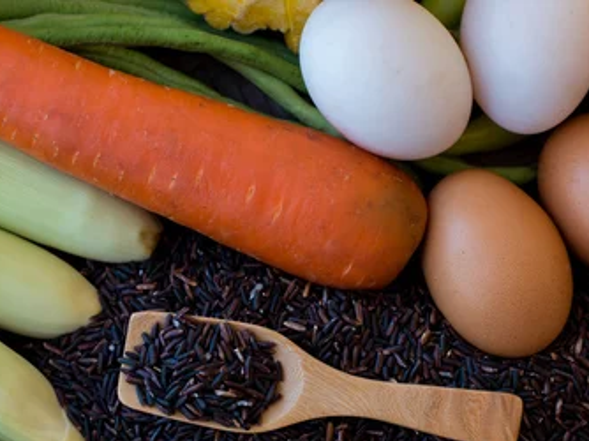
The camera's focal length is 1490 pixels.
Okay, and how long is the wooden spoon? 12.1 centimetres, roughly.
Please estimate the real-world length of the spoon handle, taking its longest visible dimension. That's around 5.8 centimetres.
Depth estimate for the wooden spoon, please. The wooden spoon sits about 45.4 centimetres away.
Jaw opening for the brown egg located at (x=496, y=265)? Around 4.2 centimetres, I'd say.
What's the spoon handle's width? It's about 1.4 centimetres across.
